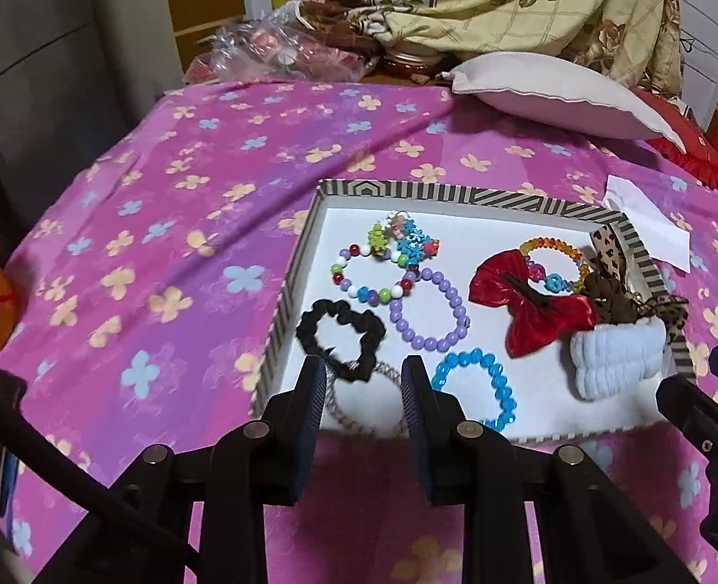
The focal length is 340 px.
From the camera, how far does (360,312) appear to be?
0.261 m

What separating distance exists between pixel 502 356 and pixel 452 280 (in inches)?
3.07

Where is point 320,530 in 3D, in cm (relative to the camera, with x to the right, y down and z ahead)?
(-2.4, 14.6, 16.9)

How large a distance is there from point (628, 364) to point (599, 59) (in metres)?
0.926

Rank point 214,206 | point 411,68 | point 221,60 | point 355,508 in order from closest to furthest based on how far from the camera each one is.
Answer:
point 355,508 → point 214,206 → point 221,60 → point 411,68

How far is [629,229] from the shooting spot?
10.68 inches

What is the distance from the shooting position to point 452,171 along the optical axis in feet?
1.249

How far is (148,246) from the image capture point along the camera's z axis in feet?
1.032

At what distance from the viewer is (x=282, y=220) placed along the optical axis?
1.104ft

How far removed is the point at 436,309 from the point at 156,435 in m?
0.238

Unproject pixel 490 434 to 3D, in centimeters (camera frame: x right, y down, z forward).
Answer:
(3.2, 3.6, 7.5)

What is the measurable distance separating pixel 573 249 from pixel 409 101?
0.393 m

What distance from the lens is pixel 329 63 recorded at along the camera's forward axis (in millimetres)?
658

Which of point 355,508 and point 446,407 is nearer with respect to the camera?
point 446,407

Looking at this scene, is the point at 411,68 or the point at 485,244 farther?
the point at 411,68

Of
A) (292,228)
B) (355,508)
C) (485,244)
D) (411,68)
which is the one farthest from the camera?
(411,68)

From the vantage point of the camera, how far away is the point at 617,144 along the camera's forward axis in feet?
1.438

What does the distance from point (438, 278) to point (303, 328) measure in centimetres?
11.6

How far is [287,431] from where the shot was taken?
0.082m

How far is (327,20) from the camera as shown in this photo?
0.659 m

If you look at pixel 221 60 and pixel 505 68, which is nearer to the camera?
pixel 505 68

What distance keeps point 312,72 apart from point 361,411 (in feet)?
2.498

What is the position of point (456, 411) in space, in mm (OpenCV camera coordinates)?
(28, 34, 90)
